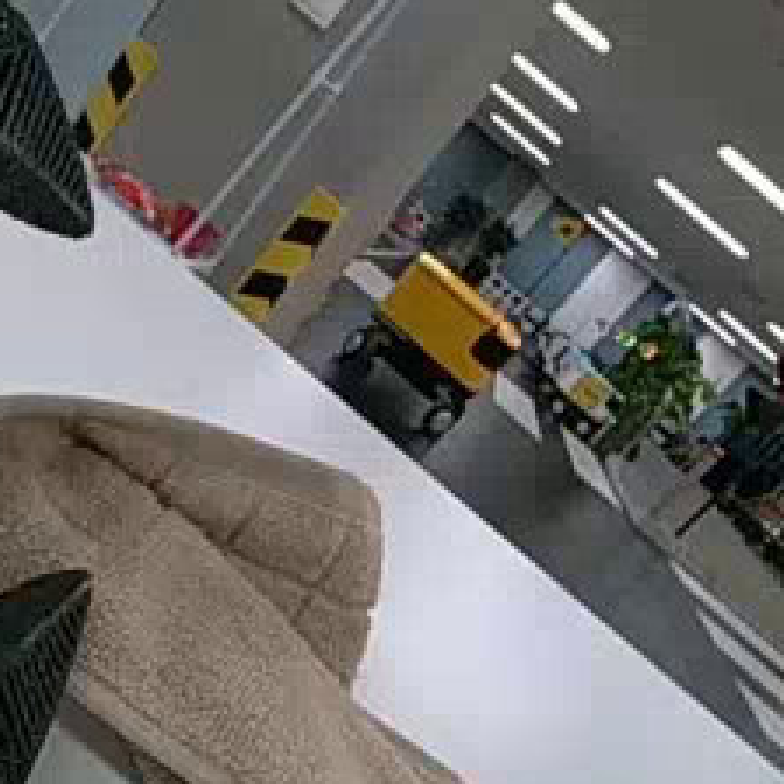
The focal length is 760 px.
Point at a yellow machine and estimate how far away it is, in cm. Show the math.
Position in the image: (439, 334)
Edges: (382, 301), (481, 390)
Size in the image = sqrt((481 - 382)**2 + (390 - 301)**2) = 133 px
Physical size ~ 70.7 cm
Distance = focal length * physical size / size in the image = 760 * 70.7 / 133 = 404.0 cm
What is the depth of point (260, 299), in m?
2.07
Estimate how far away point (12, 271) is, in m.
0.40
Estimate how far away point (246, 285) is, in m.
2.05
